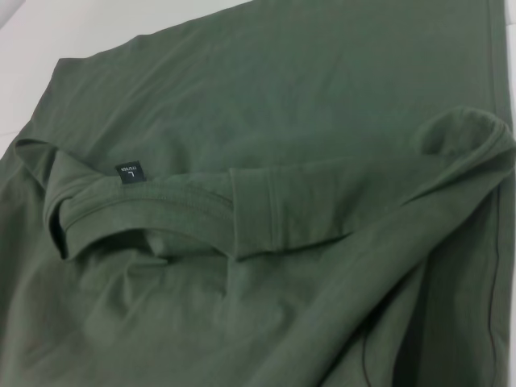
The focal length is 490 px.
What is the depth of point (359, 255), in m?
0.264
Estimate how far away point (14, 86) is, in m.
0.708
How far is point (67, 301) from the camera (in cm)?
35.1
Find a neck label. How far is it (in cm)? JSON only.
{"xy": [130, 171], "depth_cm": 40.5}
